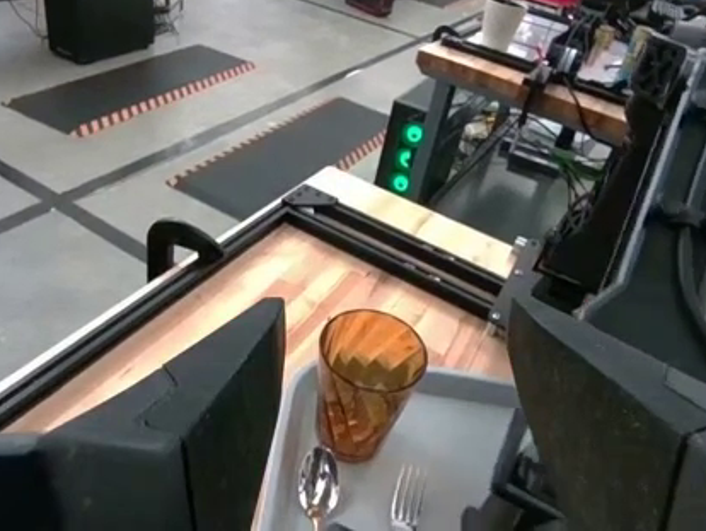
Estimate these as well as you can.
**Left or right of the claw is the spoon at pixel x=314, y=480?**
left

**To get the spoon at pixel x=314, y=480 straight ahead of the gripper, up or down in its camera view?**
down

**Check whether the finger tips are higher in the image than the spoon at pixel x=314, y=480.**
yes

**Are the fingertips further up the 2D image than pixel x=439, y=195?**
no

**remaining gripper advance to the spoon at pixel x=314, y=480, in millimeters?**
roughly 274 millimeters

